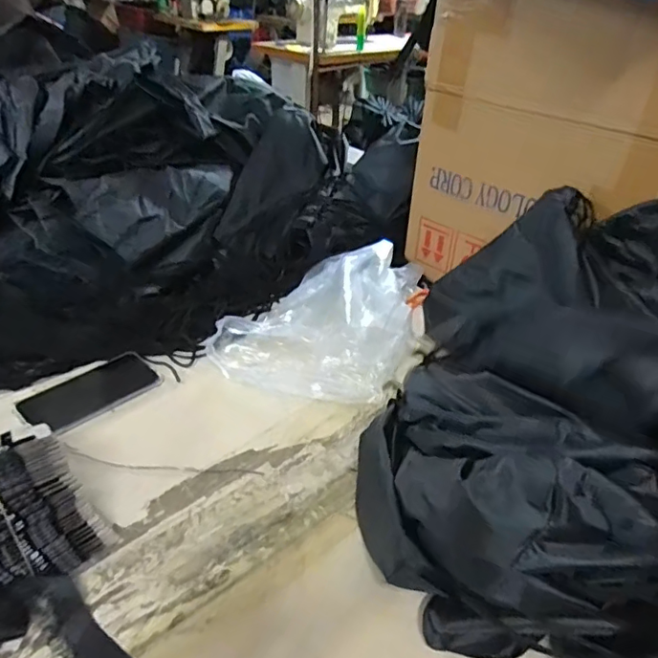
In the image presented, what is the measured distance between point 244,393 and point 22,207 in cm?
47.6

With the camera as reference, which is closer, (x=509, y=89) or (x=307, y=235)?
(x=509, y=89)

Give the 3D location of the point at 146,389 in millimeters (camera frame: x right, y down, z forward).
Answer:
(-222, 74, 667)

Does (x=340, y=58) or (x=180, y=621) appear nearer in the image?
(x=180, y=621)

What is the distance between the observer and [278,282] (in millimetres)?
849

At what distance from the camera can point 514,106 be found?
70.7cm

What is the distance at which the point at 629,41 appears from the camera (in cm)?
59.4

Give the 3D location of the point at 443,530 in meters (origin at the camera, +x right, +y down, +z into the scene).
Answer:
(0.081, 0.143, 0.387)

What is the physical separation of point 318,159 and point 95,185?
44.5 cm

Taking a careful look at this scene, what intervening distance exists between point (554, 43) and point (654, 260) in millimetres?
281

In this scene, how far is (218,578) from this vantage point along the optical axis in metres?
0.478

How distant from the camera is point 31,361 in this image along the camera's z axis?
2.263 ft

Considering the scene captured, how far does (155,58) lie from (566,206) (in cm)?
79.9

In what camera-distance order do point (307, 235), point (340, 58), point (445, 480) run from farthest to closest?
1. point (340, 58)
2. point (307, 235)
3. point (445, 480)

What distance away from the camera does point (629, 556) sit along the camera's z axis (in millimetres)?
351

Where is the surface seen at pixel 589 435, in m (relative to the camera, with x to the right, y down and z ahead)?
(0.196, 0.080, 0.411)

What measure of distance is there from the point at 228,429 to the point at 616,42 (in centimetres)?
61.0

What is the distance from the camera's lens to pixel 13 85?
1.097 metres

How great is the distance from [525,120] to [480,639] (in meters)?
0.600

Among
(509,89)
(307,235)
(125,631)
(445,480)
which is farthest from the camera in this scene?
(307,235)

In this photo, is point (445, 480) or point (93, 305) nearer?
point (445, 480)

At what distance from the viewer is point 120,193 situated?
81.2 centimetres

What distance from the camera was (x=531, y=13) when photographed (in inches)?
25.44
